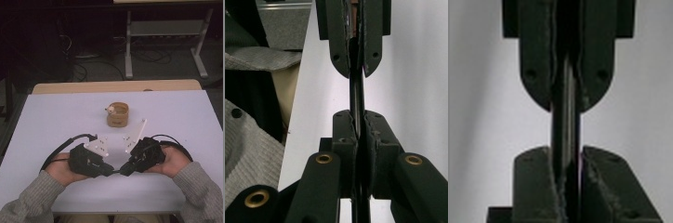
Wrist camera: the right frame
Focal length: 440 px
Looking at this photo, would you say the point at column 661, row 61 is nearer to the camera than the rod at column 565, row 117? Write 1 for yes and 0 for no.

0

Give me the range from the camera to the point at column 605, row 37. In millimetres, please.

96

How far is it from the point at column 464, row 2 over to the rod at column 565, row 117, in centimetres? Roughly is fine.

17

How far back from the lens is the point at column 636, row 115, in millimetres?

233

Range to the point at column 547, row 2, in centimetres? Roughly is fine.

9

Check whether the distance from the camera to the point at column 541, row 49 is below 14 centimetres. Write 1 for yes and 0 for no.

1

